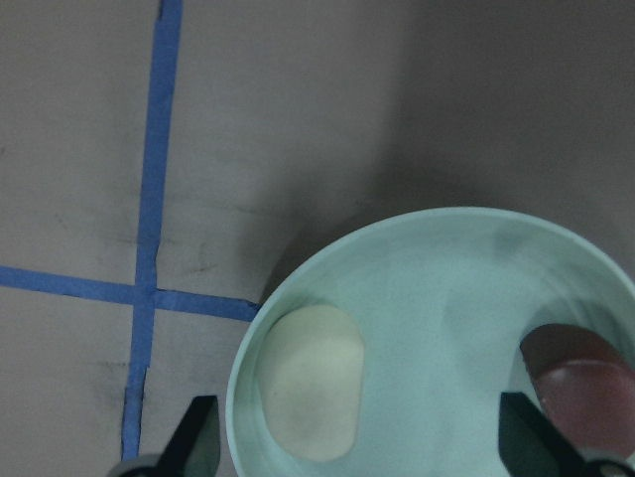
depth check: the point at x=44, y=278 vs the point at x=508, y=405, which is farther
point at x=44, y=278
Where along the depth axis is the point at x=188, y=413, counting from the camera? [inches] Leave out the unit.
5.2
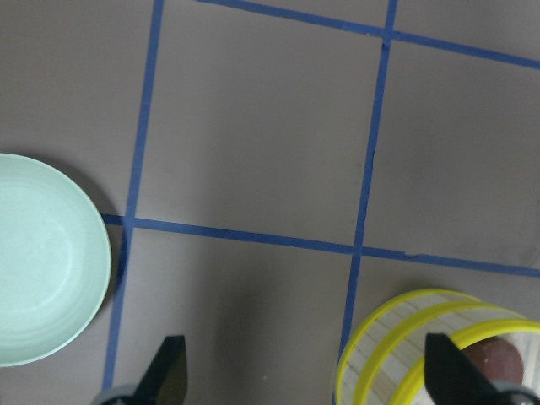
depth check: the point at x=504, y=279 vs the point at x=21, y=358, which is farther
point at x=504, y=279
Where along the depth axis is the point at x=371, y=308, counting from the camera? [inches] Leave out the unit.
17.0
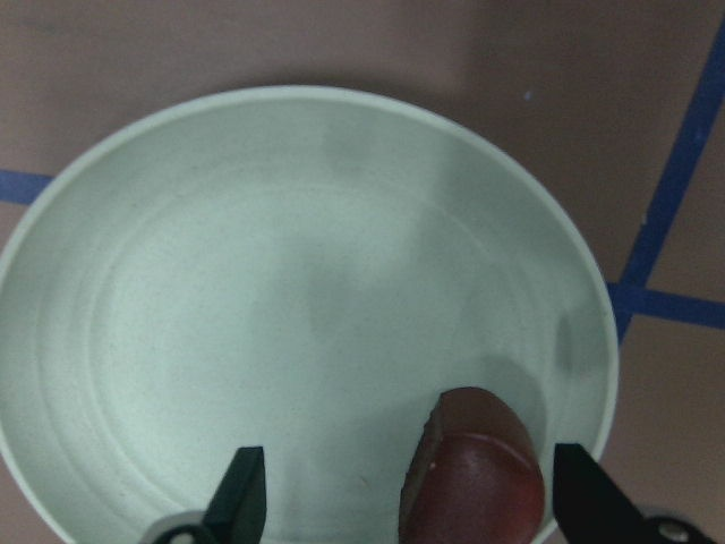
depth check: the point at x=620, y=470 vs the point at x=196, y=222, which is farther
point at x=620, y=470
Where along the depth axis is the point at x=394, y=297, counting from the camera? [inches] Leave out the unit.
7.0
